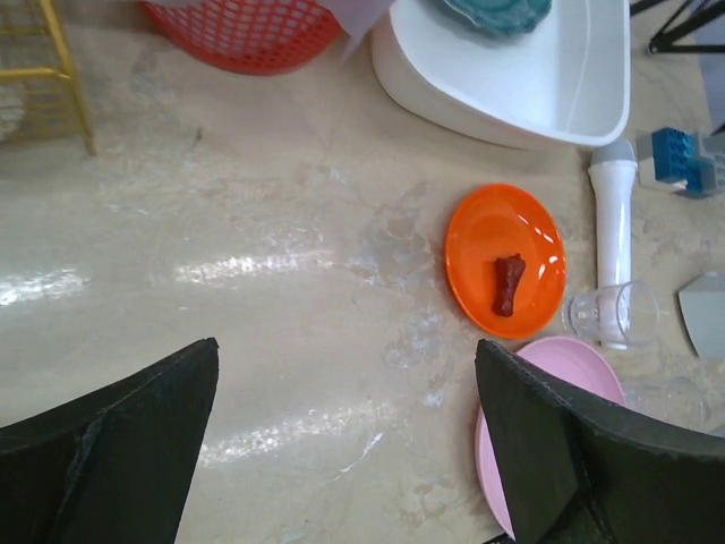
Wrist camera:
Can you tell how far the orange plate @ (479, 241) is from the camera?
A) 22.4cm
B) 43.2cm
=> B) 43.2cm
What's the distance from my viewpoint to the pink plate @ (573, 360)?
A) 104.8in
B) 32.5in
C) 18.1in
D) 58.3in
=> C) 18.1in
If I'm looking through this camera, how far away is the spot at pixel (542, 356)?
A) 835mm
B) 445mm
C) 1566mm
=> B) 445mm
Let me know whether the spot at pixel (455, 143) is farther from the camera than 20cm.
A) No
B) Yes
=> B) Yes
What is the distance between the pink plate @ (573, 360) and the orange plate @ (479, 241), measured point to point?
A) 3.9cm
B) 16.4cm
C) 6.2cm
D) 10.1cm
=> B) 16.4cm
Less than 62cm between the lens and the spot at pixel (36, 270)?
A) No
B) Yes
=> B) Yes
